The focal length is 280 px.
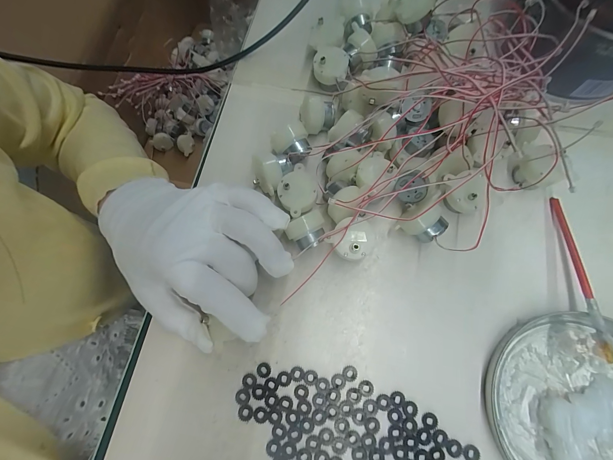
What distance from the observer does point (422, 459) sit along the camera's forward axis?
0.617ft

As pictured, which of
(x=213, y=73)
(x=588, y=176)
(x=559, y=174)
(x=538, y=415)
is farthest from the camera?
(x=213, y=73)

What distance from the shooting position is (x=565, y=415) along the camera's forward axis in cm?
18.5

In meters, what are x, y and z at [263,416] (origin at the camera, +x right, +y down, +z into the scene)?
(-0.031, 0.134, 0.199)

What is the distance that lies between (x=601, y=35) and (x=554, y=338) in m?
0.227

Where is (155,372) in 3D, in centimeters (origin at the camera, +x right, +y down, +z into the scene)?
(-11.5, 10.8, 20.9)

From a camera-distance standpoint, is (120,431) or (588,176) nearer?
(120,431)

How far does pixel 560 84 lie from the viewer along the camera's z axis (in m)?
0.246

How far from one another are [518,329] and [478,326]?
2.9cm

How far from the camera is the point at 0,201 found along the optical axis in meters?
0.180

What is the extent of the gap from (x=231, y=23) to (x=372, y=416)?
1.963 feet

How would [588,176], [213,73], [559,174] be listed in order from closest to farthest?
[559,174] < [588,176] < [213,73]

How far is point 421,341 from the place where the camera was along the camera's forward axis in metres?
0.210

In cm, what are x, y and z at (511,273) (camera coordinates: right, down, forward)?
(16.6, 3.5, 22.4)

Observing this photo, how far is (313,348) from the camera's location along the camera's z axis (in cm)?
21.0

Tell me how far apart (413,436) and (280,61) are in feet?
1.155

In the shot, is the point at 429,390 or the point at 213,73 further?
the point at 213,73

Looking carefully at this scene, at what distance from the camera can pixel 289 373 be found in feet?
0.674

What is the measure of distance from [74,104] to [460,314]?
0.418 m

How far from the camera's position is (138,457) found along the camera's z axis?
19.4 centimetres

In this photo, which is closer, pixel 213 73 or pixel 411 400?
pixel 411 400

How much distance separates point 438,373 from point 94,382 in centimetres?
27.2

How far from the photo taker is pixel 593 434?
181 millimetres
